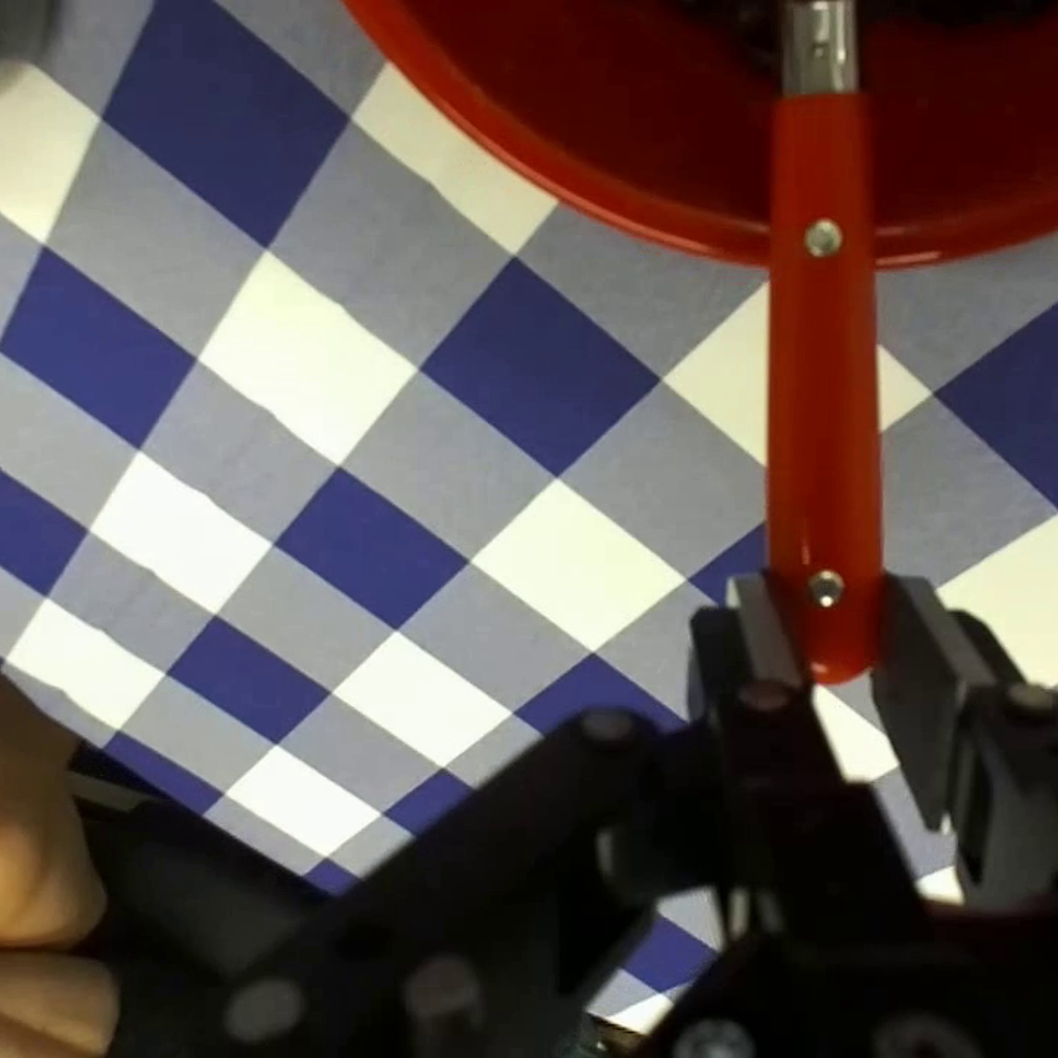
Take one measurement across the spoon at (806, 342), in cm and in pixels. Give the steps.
True span ≈ 1.6 cm
Endpoints: (768, 343), (877, 341)
Span in the image = √((877 − 768)² + (343 − 341)²) = 109 px
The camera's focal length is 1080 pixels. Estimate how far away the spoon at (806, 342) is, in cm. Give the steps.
Depth = focal length × true span / span in the image = 1080 × 1.6 / 109 = 15.9 cm
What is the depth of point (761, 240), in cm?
16.7
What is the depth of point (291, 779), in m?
0.374
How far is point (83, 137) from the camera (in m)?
0.240
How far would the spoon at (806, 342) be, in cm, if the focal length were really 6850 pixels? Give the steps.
Depth = focal length × true span / span in the image = 6850 × 1.6 / 109 = 100.6 cm
